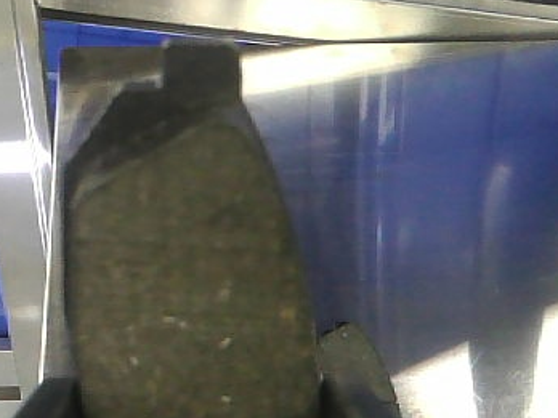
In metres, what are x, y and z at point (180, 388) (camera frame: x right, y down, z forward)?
(-0.013, 0.023, 0.102)

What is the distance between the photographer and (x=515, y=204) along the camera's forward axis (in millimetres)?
516

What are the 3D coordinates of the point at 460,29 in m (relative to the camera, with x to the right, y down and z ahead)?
(0.146, -0.145, 0.666)

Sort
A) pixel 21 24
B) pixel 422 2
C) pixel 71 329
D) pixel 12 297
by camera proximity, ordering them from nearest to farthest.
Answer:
pixel 71 329, pixel 21 24, pixel 422 2, pixel 12 297

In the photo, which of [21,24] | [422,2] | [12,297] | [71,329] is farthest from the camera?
[12,297]

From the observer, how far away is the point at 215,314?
104mm

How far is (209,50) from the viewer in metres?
0.117

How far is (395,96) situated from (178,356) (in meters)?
0.511

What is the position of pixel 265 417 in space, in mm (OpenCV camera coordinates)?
(-2, 27, 102)

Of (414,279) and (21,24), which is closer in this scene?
(414,279)

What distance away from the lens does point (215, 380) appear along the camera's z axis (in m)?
0.102

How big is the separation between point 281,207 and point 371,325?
1.070 ft

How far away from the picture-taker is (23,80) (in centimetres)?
60.8

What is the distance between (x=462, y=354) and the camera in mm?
419

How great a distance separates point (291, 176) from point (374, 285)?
10.1 cm

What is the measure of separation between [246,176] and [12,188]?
0.611 m

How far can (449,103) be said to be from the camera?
596mm

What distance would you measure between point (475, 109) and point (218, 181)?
51.3 centimetres

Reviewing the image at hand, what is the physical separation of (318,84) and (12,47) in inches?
9.12

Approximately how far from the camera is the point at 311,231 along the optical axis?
477 mm

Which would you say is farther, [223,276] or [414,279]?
[414,279]

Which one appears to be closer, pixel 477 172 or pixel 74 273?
pixel 74 273

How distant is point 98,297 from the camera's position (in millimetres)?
102
